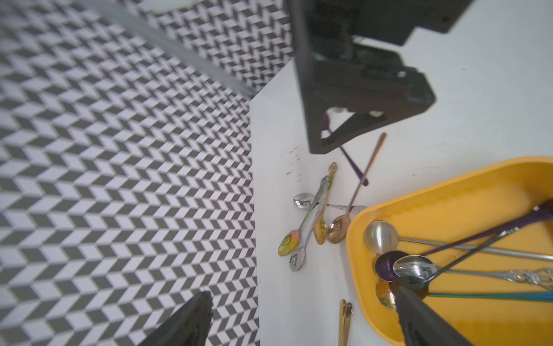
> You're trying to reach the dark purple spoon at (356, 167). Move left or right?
right
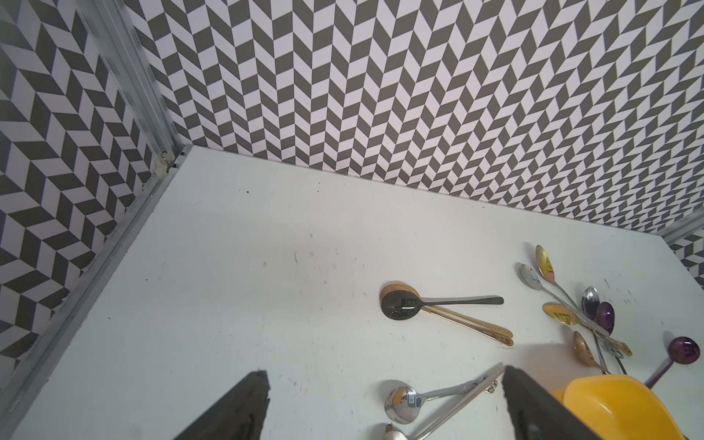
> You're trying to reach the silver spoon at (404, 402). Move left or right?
right
